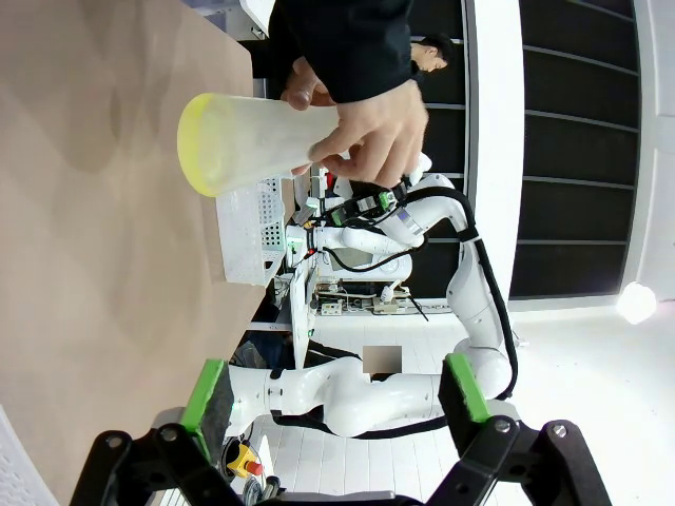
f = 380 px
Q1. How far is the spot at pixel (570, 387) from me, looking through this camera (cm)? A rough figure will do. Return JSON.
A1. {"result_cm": 340}

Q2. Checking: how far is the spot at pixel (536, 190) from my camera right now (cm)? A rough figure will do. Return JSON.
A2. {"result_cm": 434}

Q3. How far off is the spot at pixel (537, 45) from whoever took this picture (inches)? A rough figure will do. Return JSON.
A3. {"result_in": 141}

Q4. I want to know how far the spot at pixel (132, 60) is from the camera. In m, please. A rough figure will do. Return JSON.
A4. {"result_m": 0.32}

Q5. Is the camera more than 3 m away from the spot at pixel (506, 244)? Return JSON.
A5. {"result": true}

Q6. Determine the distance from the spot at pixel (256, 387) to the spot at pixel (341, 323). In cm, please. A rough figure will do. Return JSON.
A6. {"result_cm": 405}

